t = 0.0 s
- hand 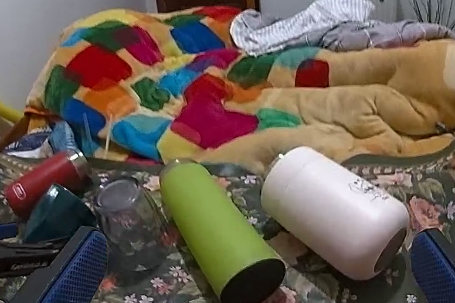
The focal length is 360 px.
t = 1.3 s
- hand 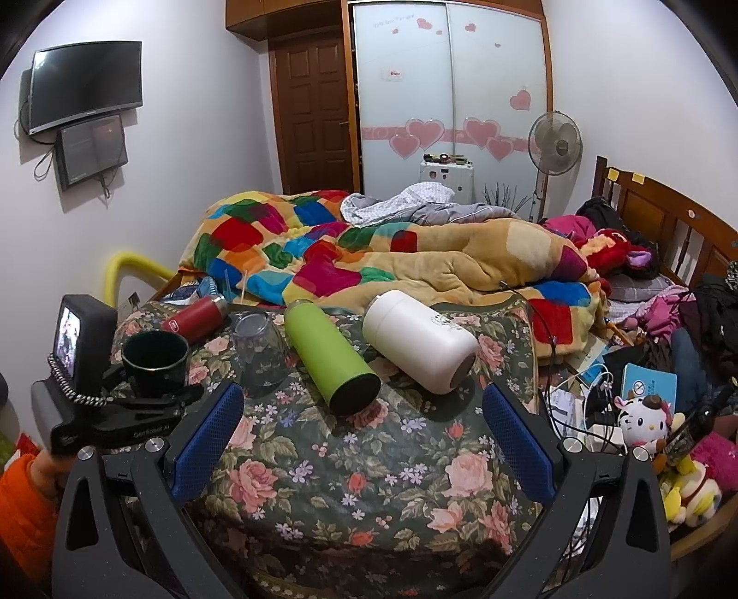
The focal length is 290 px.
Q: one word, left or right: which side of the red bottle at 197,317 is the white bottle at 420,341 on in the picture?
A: Right.
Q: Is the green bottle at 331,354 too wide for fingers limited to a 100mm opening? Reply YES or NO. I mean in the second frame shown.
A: NO.
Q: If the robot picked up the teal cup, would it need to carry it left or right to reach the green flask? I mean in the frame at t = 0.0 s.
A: Right.
